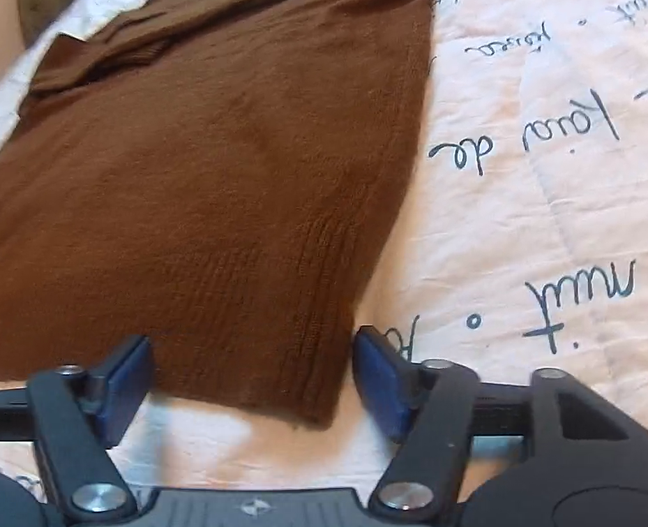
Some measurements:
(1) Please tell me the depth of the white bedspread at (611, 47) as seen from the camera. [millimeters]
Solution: around 178 millimetres
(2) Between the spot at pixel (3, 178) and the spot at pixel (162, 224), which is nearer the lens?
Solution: the spot at pixel (162, 224)
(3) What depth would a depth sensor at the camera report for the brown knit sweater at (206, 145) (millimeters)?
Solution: around 255 millimetres
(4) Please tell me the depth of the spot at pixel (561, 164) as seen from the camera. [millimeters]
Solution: around 160 millimetres
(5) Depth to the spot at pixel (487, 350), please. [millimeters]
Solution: around 137 millimetres
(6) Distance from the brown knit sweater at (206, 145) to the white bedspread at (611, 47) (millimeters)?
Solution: around 198 millimetres
